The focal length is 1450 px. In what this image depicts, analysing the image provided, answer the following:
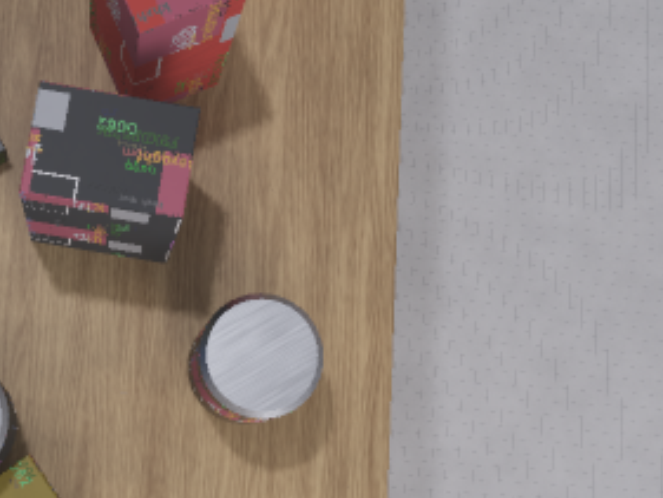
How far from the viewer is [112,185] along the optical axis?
2.592ft

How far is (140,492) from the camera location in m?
0.938

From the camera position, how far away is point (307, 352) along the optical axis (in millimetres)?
858

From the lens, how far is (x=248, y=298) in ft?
2.818

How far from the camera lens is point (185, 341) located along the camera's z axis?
95.7 centimetres
